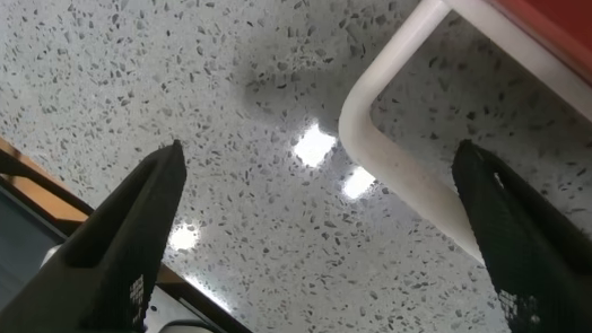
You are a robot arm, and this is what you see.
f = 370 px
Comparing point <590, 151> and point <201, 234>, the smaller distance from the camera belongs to point <590, 151>.
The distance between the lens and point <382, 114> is fourteen centimetres.
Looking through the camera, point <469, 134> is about thirteen centimetres away.
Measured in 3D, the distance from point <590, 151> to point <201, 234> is seventeen centimetres.
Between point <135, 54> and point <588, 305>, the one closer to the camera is point <588, 305>.
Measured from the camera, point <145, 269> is ten centimetres away.
